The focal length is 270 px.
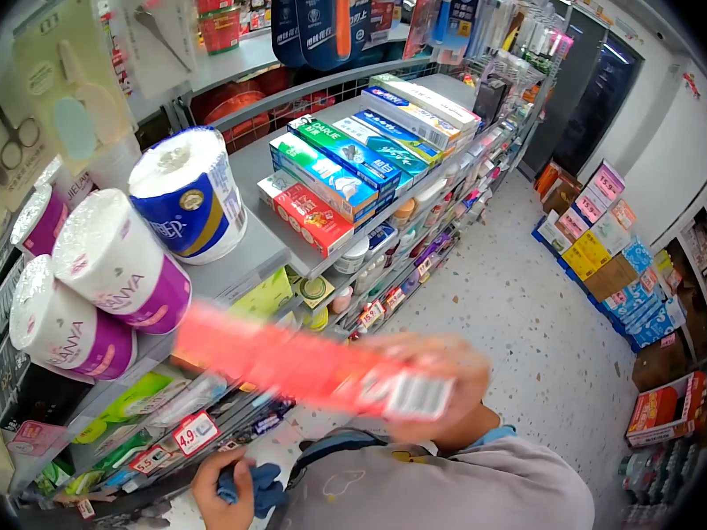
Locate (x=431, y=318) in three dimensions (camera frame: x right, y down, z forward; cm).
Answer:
(47.2, 32.4, 158.9)

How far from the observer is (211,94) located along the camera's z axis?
43.4cm

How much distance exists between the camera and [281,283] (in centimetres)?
32.1

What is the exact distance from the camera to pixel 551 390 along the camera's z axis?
1.367 m

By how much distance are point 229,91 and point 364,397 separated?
62.3 centimetres

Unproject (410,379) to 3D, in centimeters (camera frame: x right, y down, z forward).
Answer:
(3.2, 6.4, 14.1)

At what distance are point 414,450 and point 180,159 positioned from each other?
1.610 feet

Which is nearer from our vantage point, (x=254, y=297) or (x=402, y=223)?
(x=254, y=297)

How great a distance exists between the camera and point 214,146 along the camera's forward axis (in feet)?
0.660

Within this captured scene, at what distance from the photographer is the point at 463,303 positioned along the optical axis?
166.5 centimetres

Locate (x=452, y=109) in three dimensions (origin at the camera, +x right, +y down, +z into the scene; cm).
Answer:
(19.7, -30.2, 44.3)

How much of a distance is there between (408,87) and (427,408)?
1.841 feet

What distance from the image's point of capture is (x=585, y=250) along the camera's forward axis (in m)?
1.561

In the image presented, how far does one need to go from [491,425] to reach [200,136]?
508 mm

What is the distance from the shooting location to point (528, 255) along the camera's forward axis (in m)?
1.885

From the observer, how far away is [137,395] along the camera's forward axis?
212 mm

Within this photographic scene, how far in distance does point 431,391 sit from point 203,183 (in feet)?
0.727

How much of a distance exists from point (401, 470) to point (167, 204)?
376mm

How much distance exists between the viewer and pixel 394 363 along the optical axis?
144 millimetres
